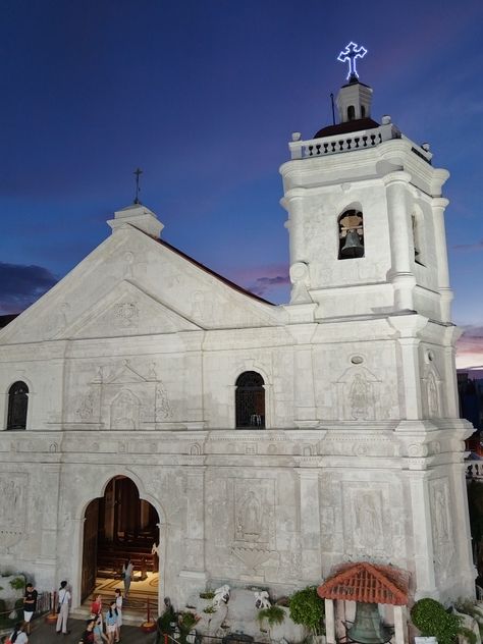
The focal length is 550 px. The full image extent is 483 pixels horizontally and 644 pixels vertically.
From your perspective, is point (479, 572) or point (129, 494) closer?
point (479, 572)

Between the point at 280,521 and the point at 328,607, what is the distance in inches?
121

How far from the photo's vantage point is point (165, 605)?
18.7m

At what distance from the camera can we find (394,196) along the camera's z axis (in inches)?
727

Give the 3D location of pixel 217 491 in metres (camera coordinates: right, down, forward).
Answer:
(-0.83, 5.88, 19.08)

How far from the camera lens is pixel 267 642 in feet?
53.9

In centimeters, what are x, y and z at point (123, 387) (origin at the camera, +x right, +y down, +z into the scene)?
(-452, 253, 2114)

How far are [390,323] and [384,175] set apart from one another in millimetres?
5205

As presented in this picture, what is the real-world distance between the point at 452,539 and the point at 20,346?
708 inches

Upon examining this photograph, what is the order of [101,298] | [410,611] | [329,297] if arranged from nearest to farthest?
[410,611] → [329,297] → [101,298]

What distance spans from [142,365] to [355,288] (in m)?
8.48

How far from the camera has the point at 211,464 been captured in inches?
758

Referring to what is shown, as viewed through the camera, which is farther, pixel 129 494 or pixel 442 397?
pixel 129 494

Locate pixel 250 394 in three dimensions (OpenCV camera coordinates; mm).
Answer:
(308, 2594, 19594)

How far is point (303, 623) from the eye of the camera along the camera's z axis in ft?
53.2

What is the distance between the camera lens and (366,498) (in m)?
17.2

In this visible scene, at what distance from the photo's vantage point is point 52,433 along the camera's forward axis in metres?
21.5

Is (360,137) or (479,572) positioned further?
(479,572)

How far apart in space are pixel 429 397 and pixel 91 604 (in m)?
14.4

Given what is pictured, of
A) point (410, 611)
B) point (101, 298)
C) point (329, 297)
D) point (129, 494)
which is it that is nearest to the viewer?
point (410, 611)

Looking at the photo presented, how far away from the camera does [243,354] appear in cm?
1958

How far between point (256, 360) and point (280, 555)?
255 inches

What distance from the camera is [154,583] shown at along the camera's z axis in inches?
878
